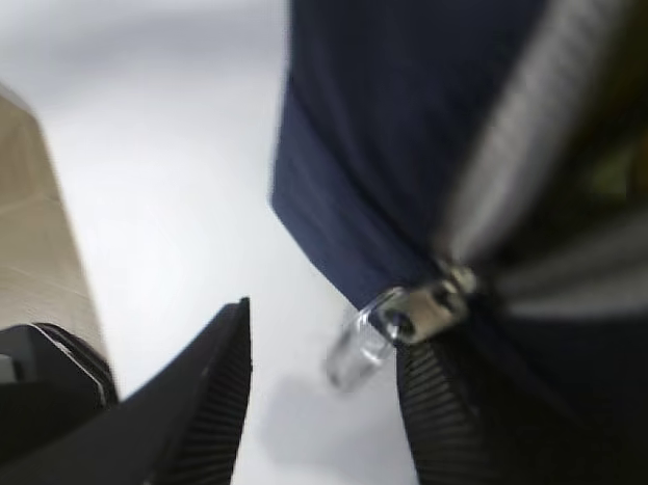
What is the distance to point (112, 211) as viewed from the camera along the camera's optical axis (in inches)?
8.08

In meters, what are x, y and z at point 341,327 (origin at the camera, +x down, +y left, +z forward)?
(0.033, -0.007, 0.197)

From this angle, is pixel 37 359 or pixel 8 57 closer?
pixel 8 57

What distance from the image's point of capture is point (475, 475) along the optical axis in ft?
0.22

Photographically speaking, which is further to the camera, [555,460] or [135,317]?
[135,317]

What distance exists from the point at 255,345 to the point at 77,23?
0.18 metres

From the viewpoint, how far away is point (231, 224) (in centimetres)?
20.8

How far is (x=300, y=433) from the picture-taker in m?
0.18

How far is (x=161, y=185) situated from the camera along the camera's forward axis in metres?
0.21

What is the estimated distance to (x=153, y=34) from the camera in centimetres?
24.3

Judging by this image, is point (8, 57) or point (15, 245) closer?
point (8, 57)

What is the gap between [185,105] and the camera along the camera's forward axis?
0.23 metres

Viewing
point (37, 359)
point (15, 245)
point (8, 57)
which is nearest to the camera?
point (8, 57)

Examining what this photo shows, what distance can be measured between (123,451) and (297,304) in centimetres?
13.5

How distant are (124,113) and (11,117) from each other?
1.05 meters

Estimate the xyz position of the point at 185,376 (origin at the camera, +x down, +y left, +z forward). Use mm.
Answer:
(22, 23, 85)

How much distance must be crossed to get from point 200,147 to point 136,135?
0.03m

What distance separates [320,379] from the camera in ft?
0.62

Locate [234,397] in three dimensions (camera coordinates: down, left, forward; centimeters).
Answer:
(3.0, 1.7, 10.0)

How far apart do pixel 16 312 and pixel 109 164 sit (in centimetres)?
85.5

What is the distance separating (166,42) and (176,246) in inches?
4.20

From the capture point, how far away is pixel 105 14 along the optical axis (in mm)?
246

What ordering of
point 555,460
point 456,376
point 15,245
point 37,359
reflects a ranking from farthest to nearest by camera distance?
1. point 15,245
2. point 37,359
3. point 456,376
4. point 555,460
